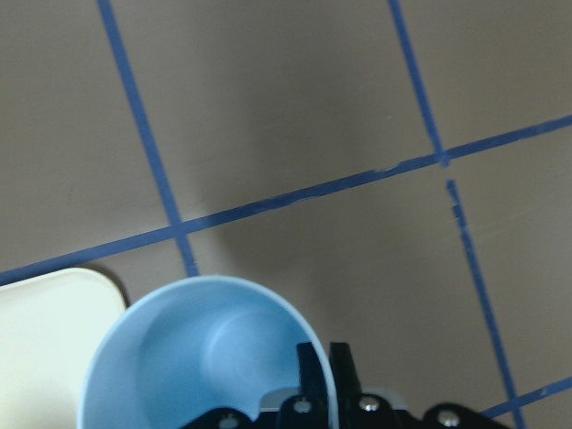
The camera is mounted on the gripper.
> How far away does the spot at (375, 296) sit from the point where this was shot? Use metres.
It's about 0.373m away.
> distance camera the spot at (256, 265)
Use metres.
I'd estimate 0.357m.
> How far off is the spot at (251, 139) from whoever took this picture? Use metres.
Somewhere near 0.358m.
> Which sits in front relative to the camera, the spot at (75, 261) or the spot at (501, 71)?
The spot at (75, 261), by the look of it.
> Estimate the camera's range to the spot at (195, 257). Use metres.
Its depth is about 0.350m.
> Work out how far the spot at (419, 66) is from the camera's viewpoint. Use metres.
0.382m or so.
